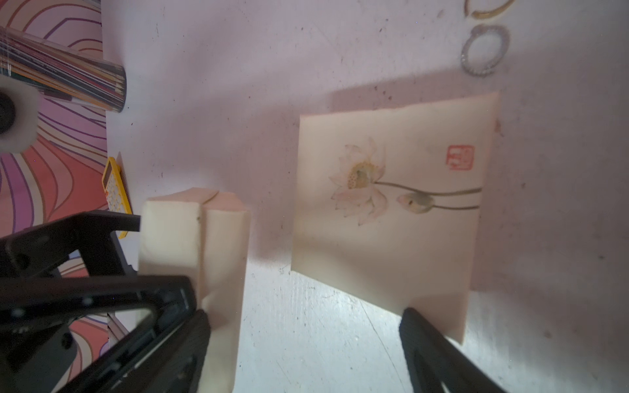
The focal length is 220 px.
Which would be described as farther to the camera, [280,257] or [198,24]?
[198,24]

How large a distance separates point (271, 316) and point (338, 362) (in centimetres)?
7.0

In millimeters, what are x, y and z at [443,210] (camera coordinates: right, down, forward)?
(57, 6, 90)

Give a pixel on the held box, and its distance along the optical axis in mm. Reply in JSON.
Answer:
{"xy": [194, 237], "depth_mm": 97}

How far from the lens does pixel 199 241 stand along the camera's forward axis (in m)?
0.098

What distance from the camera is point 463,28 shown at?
0.114m

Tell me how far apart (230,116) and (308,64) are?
10.3cm

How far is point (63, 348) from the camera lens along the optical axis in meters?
0.116

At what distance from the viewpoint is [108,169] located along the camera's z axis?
1.504 feet

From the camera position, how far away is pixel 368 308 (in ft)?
0.489

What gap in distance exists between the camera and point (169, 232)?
0.098 m

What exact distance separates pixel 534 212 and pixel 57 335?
9.54 inches

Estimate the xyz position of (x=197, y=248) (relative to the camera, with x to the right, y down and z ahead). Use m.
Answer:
(-0.048, 0.022, 0.098)

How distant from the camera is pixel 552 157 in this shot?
0.096 metres

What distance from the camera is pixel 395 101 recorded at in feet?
0.437

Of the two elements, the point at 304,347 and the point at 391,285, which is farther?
the point at 304,347

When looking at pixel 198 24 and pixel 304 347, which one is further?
pixel 198 24

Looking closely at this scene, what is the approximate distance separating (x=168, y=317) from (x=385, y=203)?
0.106 metres
